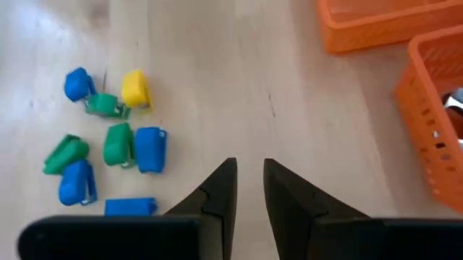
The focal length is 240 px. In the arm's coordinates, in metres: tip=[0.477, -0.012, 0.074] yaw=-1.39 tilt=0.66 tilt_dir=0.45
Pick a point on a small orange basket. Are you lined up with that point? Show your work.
Small orange basket: pixel (444, 45)
Going straight down, the gripper lands at: (265, 181)
Offset right in the picture ≈ 0.115 m
Offset up in the picture ≈ 0.077 m
Picture right, in the arm's axes = (cos(yaw), sin(yaw)) = (cos(-1.39), sin(-1.39)) = (0.180, -0.984)
Picture up, in the arm's axes = (-sin(yaw), cos(yaw)) = (0.984, 0.180)
Move = offset right · picture right + offset up · picture up = 0.115 · (0.180, -0.984) + 0.077 · (0.984, 0.180) = (0.096, -0.099) m
Target = tip + move = (0.477, -0.012) + (0.096, -0.099) = (0.573, -0.111) m
Length of the move = √(0.096² + (-0.099)²) = 0.138 m
Lined up (within 0.02 m)? 0.138 ≥ 0.02, so no
